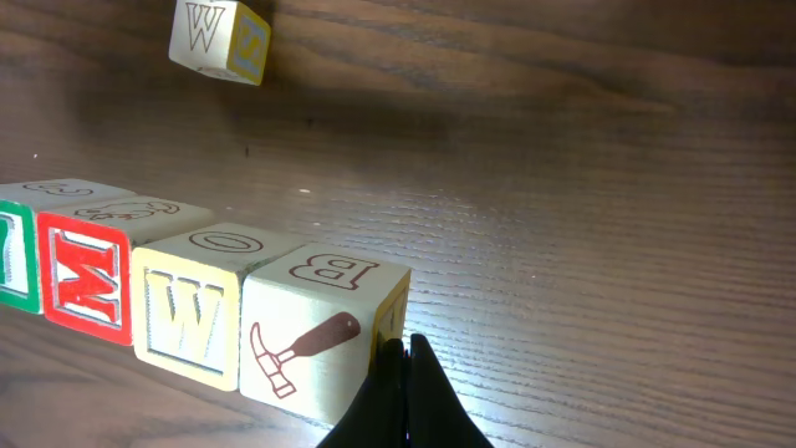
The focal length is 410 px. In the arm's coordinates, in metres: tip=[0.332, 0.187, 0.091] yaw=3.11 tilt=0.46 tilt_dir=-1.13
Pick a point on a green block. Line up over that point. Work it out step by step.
Green block: pixel (20, 291)
Spot straight below the gripper: (440, 291)
Error right in the image ≈ -0.108 m
Error up in the image ≈ 0.014 m
Image right, in the arm's axes = (cos(yaw), sin(yaw)) = (cos(3.11), sin(3.11)) = (-1.000, 0.032)
Image up, in the arm's axes = (-sin(yaw), cos(yaw)) = (-0.032, -1.000)
Move = error right * image right + error up * image up = -0.108 * (-1.000, 0.032) + 0.014 * (-0.032, -1.000) = (0.108, -0.017) m
Goal = tip + move = (0.332, 0.187) + (0.108, -0.017) = (0.440, 0.170) m
Length of the move = sqrt(0.108^2 + (-0.017)^2) = 0.109 m
Already lined up (within 0.02 m)? 0.109 >= 0.02, so no
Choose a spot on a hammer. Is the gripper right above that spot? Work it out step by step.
Hammer: pixel (338, 329)
Spot straight below the gripper: (440, 291)
Error right in the image ≈ -0.008 m
Error up in the image ≈ 0.013 m (measured in the arm's xy plane; from this camera angle, the point appears below the landing spot)
Image right, in the arm's axes = (cos(yaw), sin(yaw)) = (cos(3.11), sin(3.11)) = (-1.000, 0.032)
Image up, in the arm's axes = (-sin(yaw), cos(yaw)) = (-0.032, -1.000)
Move = error right * image right + error up * image up = -0.008 * (-1.000, 0.032) + 0.013 * (-0.032, -1.000) = (0.008, -0.013) m
Goal = tip + move = (0.332, 0.187) + (0.008, -0.013) = (0.340, 0.174) m
Length of the move = sqrt(0.008^2 + (-0.013)^2) = 0.015 m
Lined up (within 0.02 m)? 0.015 < 0.02, so yes
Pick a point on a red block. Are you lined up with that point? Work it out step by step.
Red block: pixel (83, 248)
Spot straight below the gripper: (440, 291)
Error right in the image ≈ -0.081 m
Error up in the image ≈ 0.027 m
Image right, in the arm's axes = (cos(yaw), sin(yaw)) = (cos(3.11), sin(3.11)) = (-1.000, 0.032)
Image up, in the arm's axes = (-sin(yaw), cos(yaw)) = (-0.032, -1.000)
Move = error right * image right + error up * image up = -0.081 * (-1.000, 0.032) + 0.027 * (-0.032, -1.000) = (0.080, -0.030) m
Goal = tip + move = (0.332, 0.187) + (0.080, -0.030) = (0.412, 0.157) m
Length of the move = sqrt(0.080^2 + (-0.030)^2) = 0.085 m
Lined up (within 0.02 m)? 0.085 >= 0.02, so no
